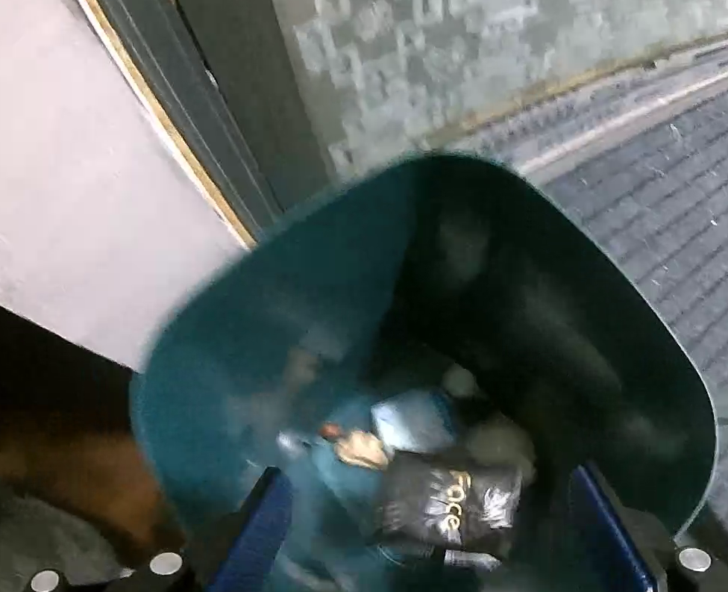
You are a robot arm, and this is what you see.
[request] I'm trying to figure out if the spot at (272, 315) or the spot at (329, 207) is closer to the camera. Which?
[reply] The spot at (329, 207).
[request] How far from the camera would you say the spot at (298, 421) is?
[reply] 0.407 m.
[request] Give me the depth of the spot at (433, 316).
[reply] 0.383 m.
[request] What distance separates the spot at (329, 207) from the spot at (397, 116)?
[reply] 0.168 m.
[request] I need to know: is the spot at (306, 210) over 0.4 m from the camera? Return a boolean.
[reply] False
